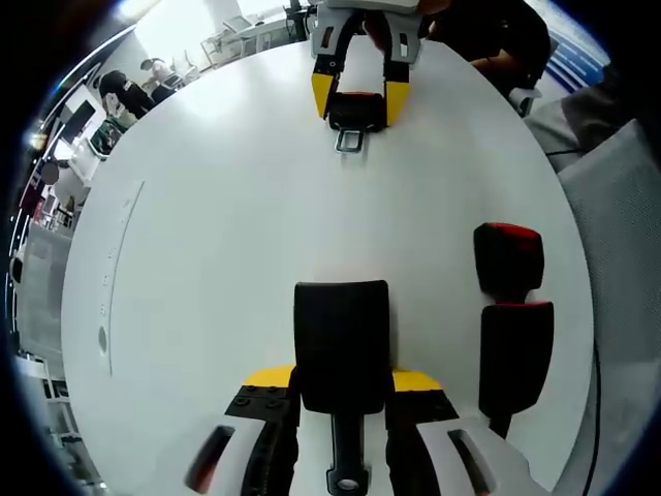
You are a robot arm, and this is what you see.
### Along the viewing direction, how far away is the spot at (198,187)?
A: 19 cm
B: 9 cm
A

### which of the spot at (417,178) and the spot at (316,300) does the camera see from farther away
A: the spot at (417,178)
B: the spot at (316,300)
A

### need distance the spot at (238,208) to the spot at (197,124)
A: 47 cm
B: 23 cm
B

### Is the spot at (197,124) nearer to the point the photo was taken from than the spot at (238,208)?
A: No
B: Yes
A

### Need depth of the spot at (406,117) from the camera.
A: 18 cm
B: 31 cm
A

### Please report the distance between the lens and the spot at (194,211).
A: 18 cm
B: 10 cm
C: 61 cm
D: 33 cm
A

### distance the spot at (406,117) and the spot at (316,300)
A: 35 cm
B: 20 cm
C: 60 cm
B

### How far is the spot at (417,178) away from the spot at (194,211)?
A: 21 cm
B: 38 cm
A

